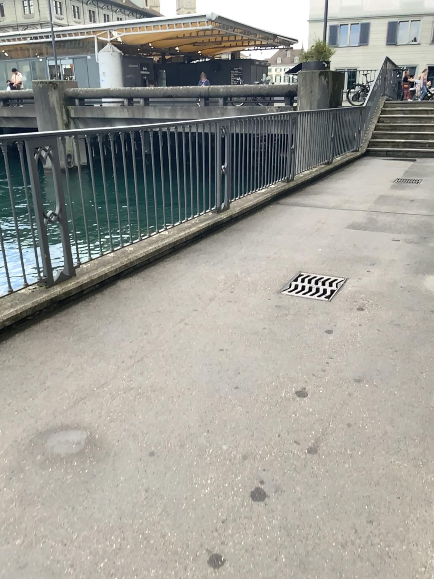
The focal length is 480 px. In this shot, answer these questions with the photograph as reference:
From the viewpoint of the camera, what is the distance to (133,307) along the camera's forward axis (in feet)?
10.9

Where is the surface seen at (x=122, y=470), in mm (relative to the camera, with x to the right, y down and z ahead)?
(-360, 716, 1844)

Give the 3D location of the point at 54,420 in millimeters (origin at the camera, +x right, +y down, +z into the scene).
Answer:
(-717, 609, 2137)

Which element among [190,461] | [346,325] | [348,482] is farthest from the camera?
[346,325]

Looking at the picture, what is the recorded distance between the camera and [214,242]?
4871 mm

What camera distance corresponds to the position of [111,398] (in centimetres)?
230

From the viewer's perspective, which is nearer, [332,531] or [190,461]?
[332,531]

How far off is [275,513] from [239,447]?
1.16 ft

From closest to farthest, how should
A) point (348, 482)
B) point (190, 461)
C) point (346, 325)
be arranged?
point (348, 482), point (190, 461), point (346, 325)

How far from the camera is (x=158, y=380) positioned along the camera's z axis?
2.45m

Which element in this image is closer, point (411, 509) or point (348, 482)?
point (411, 509)

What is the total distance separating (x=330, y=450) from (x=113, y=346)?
1399 mm

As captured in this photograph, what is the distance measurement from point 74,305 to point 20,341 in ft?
1.89

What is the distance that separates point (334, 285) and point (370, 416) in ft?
5.59

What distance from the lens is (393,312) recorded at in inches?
127

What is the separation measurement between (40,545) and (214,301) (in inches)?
82.7

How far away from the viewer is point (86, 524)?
1.61 m

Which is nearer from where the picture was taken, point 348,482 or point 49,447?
point 348,482

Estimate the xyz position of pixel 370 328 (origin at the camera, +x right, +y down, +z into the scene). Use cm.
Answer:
(96, 28, 300)

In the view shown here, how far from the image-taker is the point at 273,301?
136 inches

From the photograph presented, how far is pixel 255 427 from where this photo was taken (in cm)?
208

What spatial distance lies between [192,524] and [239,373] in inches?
38.8

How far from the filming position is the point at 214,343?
2.82 meters
